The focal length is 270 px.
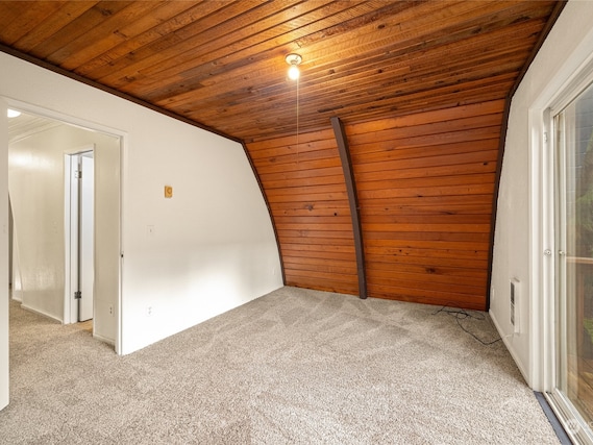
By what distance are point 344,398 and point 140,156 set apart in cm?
264

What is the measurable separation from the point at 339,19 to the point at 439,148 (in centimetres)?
186

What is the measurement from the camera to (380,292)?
399 centimetres

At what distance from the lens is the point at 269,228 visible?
4.45 metres

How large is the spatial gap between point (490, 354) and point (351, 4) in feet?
9.21

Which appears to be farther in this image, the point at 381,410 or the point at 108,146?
the point at 108,146

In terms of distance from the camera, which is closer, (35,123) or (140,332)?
(140,332)

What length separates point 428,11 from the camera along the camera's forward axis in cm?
144

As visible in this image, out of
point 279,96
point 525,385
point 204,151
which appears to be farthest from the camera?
point 204,151

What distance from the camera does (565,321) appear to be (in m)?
1.57

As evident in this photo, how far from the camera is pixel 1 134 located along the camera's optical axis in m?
1.78

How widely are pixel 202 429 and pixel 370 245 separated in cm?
286

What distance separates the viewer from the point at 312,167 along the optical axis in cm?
357

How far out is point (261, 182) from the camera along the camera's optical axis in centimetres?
416

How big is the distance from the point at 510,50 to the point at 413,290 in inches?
114

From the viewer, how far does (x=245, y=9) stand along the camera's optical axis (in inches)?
58.0

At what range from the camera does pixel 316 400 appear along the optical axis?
1777 mm

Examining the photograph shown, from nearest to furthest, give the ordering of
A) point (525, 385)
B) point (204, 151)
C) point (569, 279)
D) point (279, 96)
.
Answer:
point (569, 279)
point (525, 385)
point (279, 96)
point (204, 151)

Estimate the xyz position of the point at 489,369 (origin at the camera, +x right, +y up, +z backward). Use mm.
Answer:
(1509, -1148, -2040)

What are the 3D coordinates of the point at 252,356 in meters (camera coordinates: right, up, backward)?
(-0.38, -1.19, -2.40)

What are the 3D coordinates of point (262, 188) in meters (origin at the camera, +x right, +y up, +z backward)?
(-0.52, 0.53, -4.20)

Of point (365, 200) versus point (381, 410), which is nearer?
point (381, 410)

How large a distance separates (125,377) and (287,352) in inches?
49.7
